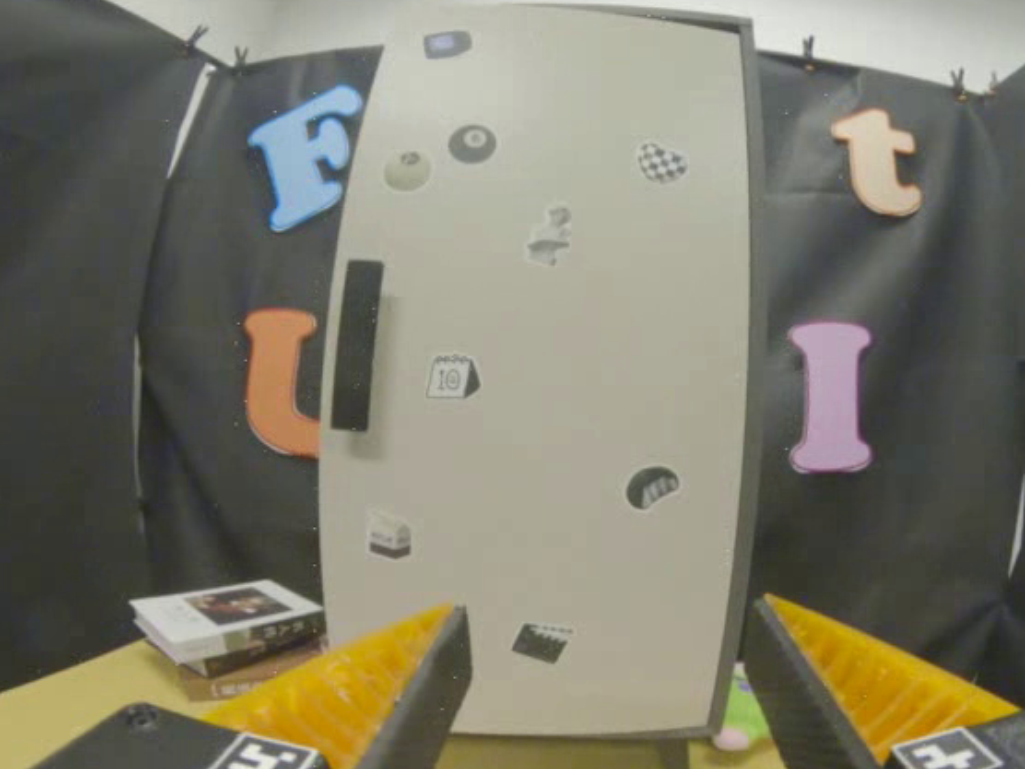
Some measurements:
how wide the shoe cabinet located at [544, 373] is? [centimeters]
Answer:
36.8 centimeters
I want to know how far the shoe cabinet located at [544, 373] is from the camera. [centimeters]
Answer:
50.0 centimeters
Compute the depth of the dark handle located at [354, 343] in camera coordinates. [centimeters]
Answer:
48.0 centimeters
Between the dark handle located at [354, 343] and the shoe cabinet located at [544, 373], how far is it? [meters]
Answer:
0.164 meters
